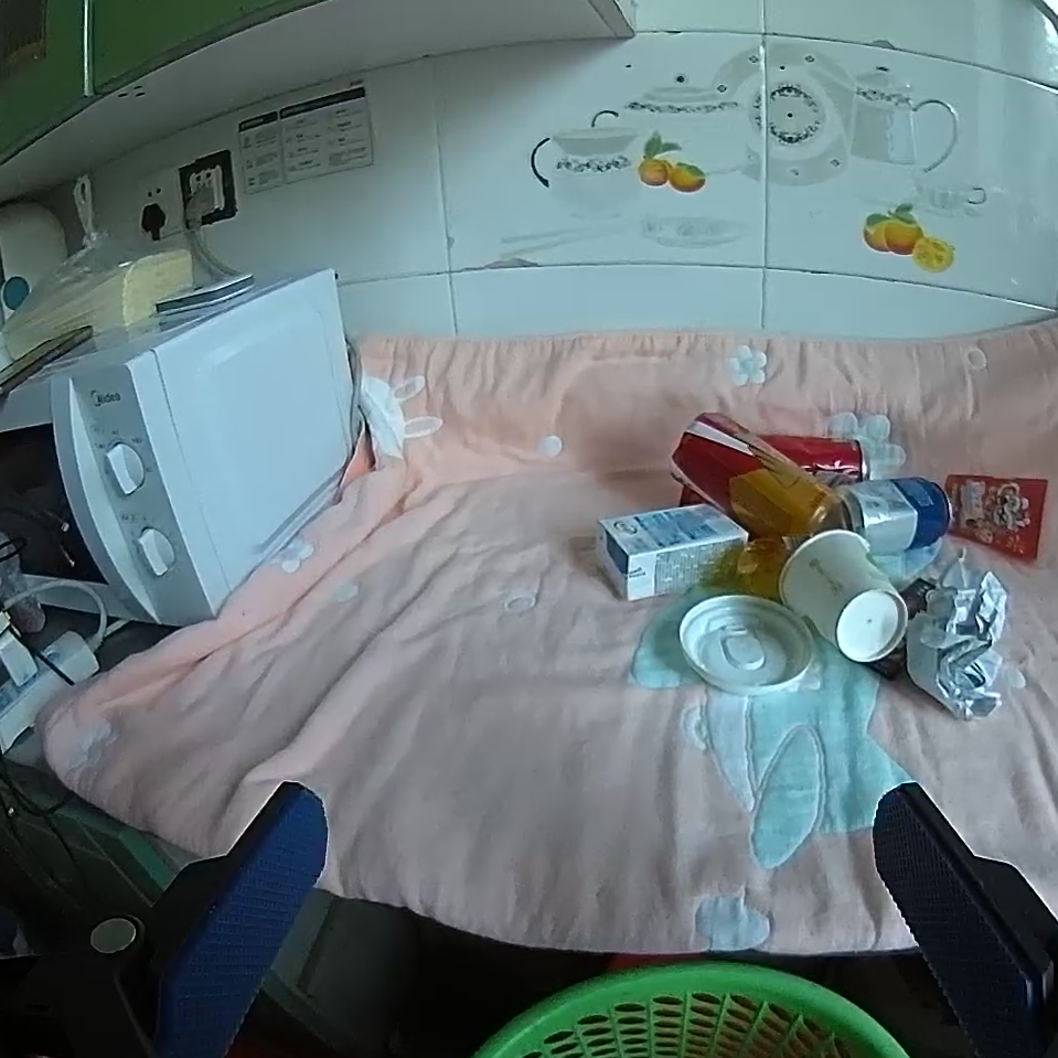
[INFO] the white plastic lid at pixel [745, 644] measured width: 9.6 cm.
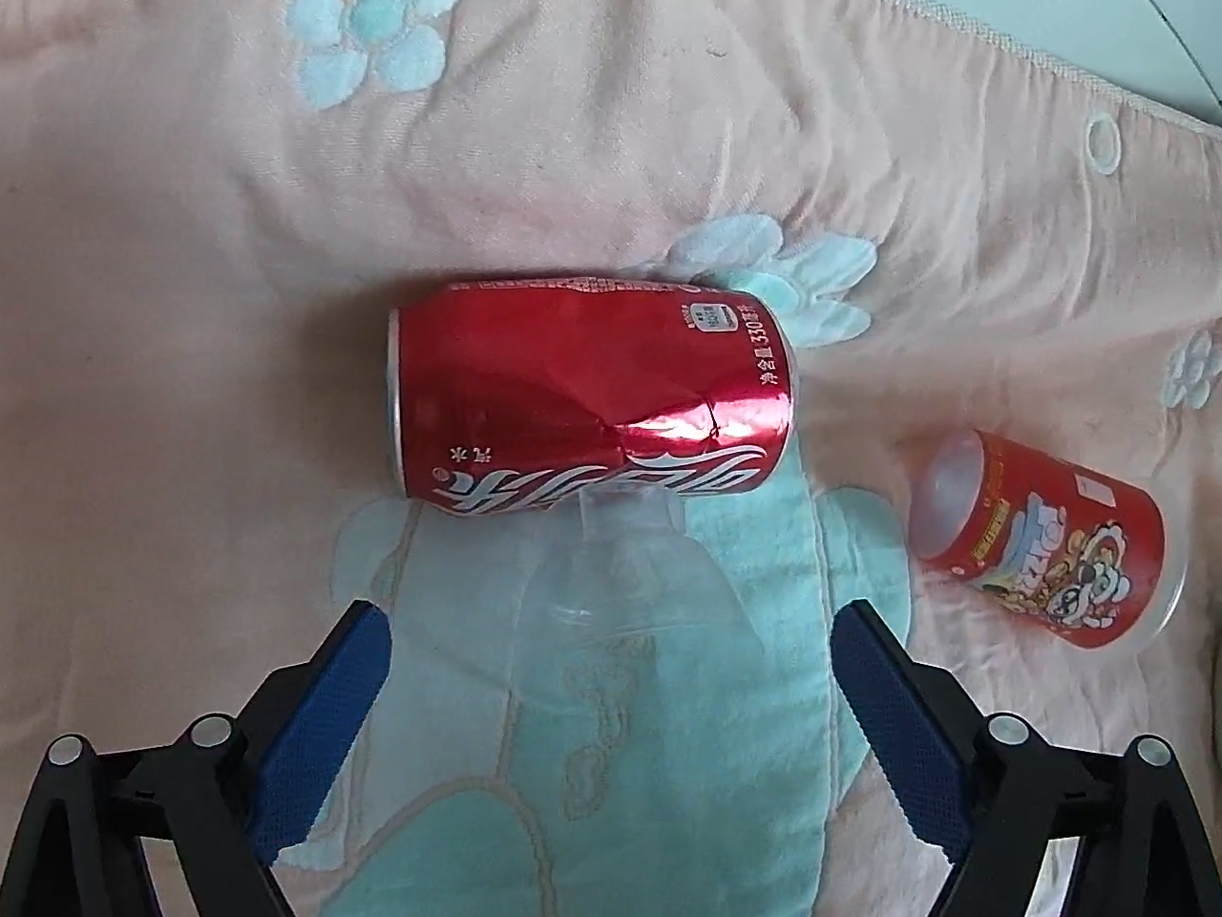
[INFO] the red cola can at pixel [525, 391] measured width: 5.4 cm.
